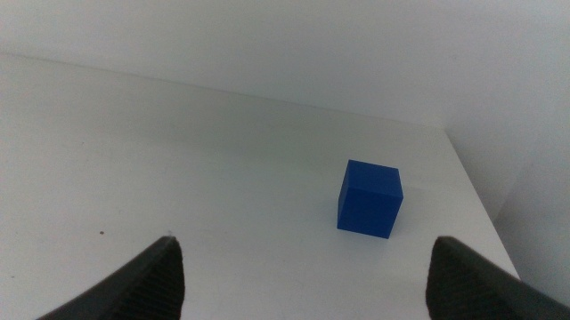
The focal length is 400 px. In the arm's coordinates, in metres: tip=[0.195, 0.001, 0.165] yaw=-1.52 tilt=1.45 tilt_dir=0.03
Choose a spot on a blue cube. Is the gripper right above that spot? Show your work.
Blue cube: pixel (370, 196)
Spot straight below the gripper: below the picture
Gap right in the picture ~ 0.084 m
Gap up in the picture ~ 0.214 m
Picture right, in the arm's axes = (cos(yaw), sin(yaw)) = (cos(-1.52), sin(-1.52)) = (0.051, -0.999)
Picture up, in the arm's axes = (-sin(yaw), cos(yaw)) = (0.999, 0.051)
Move = gap right * picture right + gap up * picture up = 0.084 * (0.051, -0.999) + 0.214 * (0.999, 0.051) = (0.218, -0.073) m
Target = tip + move = (0.195, 0.001) + (0.218, -0.073) = (0.413, -0.072) m
Length of the move = sqrt(0.218**2 + (-0.073)**2) = 0.230 m
Lined up (within 0.02 m)? 0.230 >= 0.02, so no
